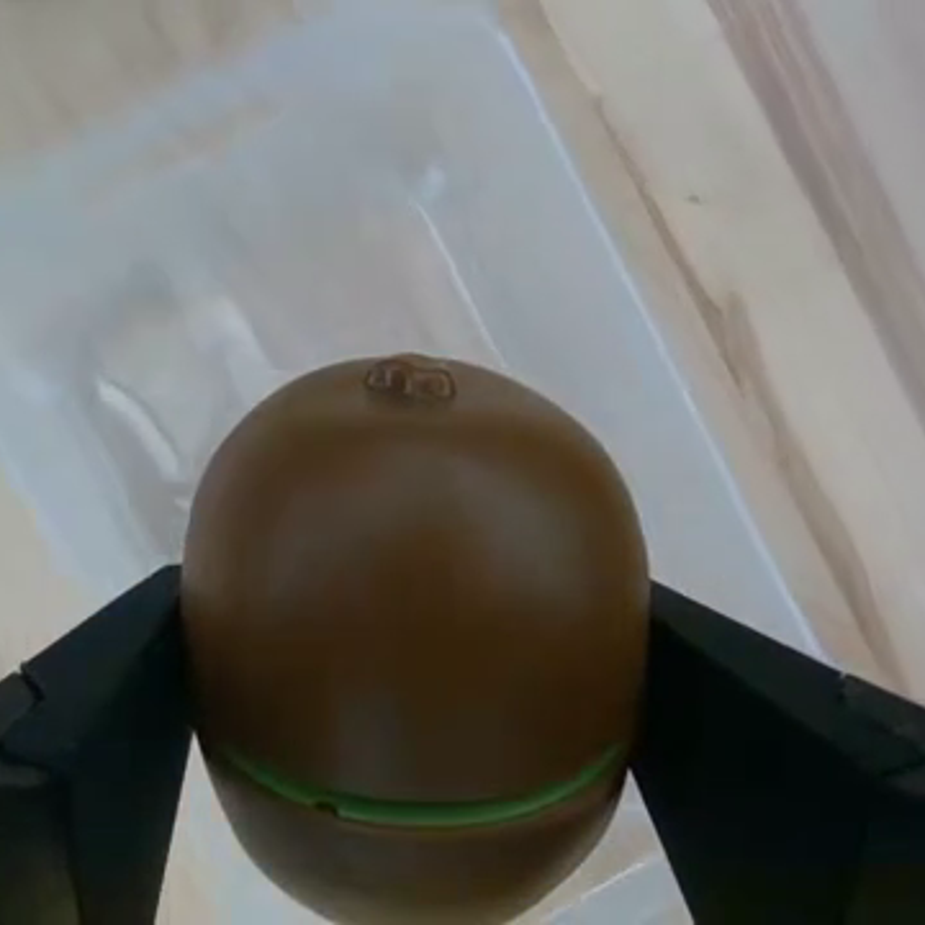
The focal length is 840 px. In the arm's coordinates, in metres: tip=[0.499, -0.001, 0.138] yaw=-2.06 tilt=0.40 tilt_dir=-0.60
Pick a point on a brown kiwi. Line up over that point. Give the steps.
Brown kiwi: pixel (417, 579)
Going straight down, the gripper lands at: (417, 616)
Offset right in the picture ≈ -0.004 m
Offset up in the picture ≈ 0.007 m
Picture right, in the arm's axes = (cos(yaw), sin(yaw)) = (cos(-2.06), sin(-2.06)) = (-0.470, -0.883)
Picture up, in the arm's axes = (-sin(yaw), cos(yaw)) = (0.883, -0.470)
Move = offset right * picture right + offset up * picture up = -0.004 * (-0.470, -0.883) + 0.007 * (0.883, -0.470) = (0.008, 0.000) m
Target = tip + move = (0.499, -0.001) + (0.008, 0.000) = (0.507, -0.001) m
Distance to move = sqrt(0.008^2 + 0.000^2) = 0.008 m
Lined up to begin with (within 0.02 m)? 0.008 < 0.02, so yes
